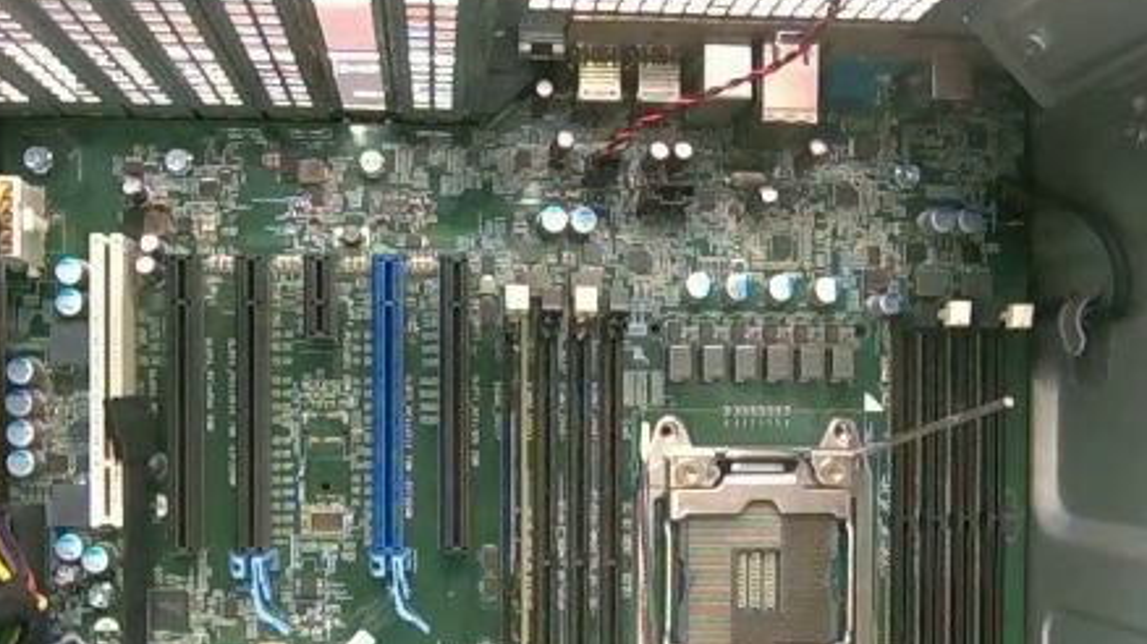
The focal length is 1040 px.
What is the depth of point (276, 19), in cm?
23.8
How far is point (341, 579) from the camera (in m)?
0.319
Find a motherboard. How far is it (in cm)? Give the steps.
Pixel: (540, 414)
Edge pixels: (53, 529), (1025, 466)
Apparent size = √((1025 - 53)² + (529 - 466)²) = 974 px
Actual size ≈ 30.8 cm
Depth = focal length × actual size / apparent size = 1040 × 30.8 / 974 = 32.9 cm
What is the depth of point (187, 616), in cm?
31.5
